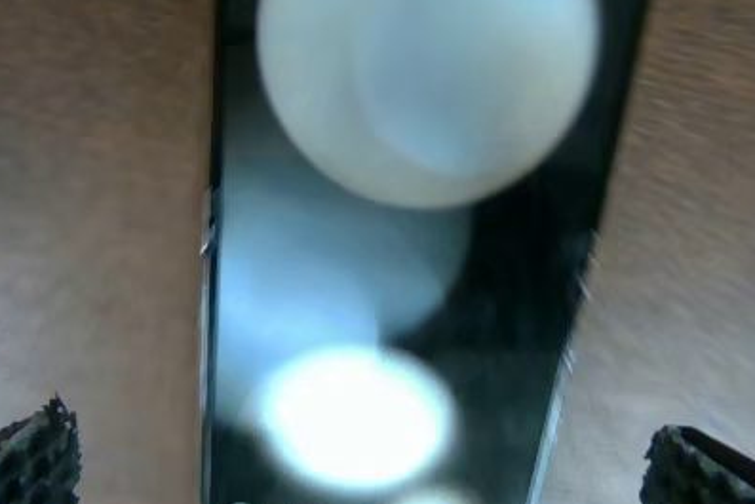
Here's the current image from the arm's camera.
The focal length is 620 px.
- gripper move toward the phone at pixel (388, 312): Right 0 cm; up 0 cm; forward 3 cm.
